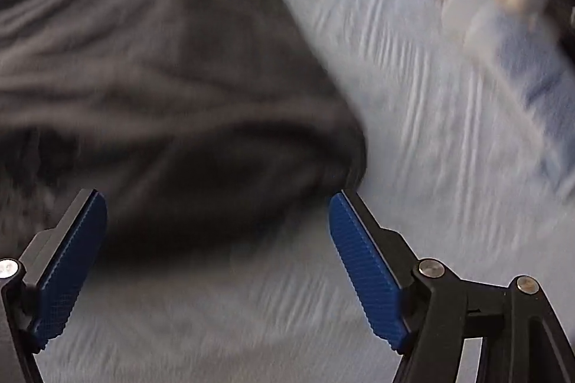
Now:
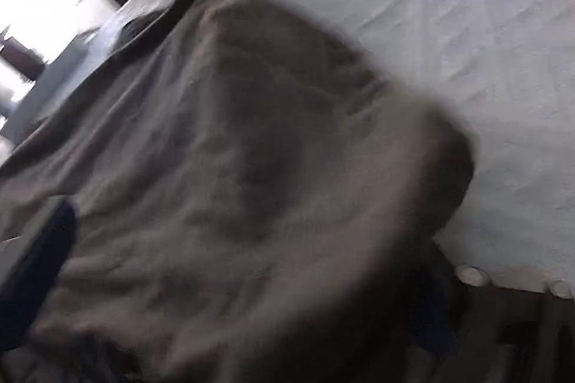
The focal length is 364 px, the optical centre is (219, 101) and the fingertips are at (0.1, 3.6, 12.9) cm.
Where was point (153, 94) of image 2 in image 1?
out of view
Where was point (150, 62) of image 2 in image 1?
out of view
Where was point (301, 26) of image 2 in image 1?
out of view
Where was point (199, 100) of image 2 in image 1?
out of view
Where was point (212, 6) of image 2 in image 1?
out of view
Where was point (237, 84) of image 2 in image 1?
out of view
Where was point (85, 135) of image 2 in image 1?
out of view
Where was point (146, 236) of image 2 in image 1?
[93, 68]
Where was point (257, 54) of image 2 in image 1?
out of view
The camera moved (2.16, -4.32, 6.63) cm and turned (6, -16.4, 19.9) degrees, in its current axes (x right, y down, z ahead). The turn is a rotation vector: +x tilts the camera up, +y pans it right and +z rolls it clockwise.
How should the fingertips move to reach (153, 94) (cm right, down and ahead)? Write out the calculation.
Match in image 1: out of view, so can't triangulate
Depth by eye ≈ 24.0 cm
Right of the camera = (x − centre x) × depth / focal length = (153 − 219) × 24.0 / 364 = -4.4 cm
Down from the camera = (y − centre y) × depth / focal length = (94 − 101) × 24.0 / 364 = -0.5 cm
Offset = (right, down, depth) − fingertips = (-4.4, -0.5, 24.0) − (0.1, 3.6, 12.9) = (-4.5, -4.1, 11.1) cm
Between the fingers? no
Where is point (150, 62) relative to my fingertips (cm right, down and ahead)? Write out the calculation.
Match in image 1: out of view, so can't triangulate
Depth by eye ≈ 26.5 cm
Right of the camera = (x − centre x) × depth / focal length = (150 − 219) × 26.5 / 364 = -5.0 cm
Down from the camera = (y − centre y) × depth / focal length = (62 − 101) × 26.5 / 364 = -2.8 cm
Offset = (right, down, depth) − fingertips = (-5.0, -2.8, 26.5) − (0.1, 3.6, 12.9) = (-5.1, -6.4, 13.6) cm
Between the fingers? no
